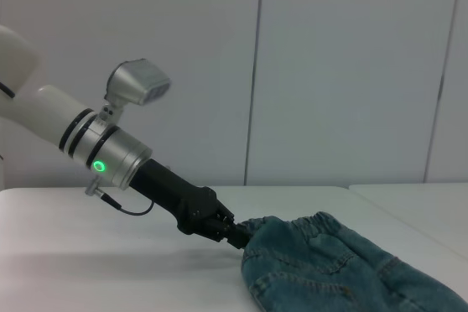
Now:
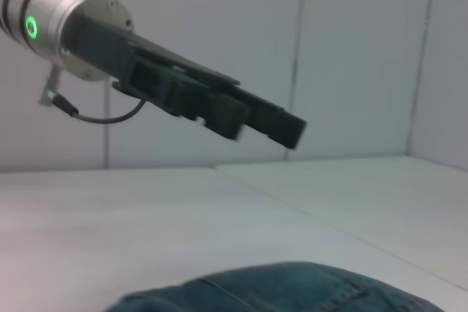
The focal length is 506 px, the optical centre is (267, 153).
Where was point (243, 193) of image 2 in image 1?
[380, 217]
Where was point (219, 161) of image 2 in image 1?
[354, 180]
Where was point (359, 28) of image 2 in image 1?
out of view
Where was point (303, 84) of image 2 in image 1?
[448, 101]
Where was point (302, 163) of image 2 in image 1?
[444, 184]
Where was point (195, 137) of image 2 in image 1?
[331, 156]
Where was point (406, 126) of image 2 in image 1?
out of view
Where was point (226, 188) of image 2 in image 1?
[362, 210]
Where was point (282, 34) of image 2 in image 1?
[427, 50]
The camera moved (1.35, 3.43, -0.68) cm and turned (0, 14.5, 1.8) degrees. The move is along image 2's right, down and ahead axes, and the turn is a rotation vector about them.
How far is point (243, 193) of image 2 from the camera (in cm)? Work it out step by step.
Same point in image 1: (380, 217)
Lens distortion: small
Corrected for the turn = (380, 217) rotated by (0, -14.5, -1.8) degrees = (252, 214)
Disparity in y = 214 - 193 = 21 px
Pixels from centre = 214 - 153 = 61 px
Depth = (focal length * move down - pixels from centre * move ahead) / disparity = (506 * 3.43 - 61 * (-0.68)) / 21 = (1735.58 - (-41.48)) / 21 = 1777.06 / 21 = 84.6 cm
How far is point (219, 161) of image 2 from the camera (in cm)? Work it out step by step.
Same point in image 1: (354, 180)
Lens distortion: small
Corrected for the turn = (354, 180) rotated by (0, -14.5, -1.8) degrees = (226, 179)
Disparity in y = 179 - 161 = 18 px
Pixels from centre = 179 - 153 = 26 px
Depth = (focal length * move down - pixels from centre * move ahead) / disparity = (506 * 3.43 - 26 * (-0.68)) / 18 = (1735.58 - (-17.68)) / 18 = 1753.26 / 18 = 97.4 cm
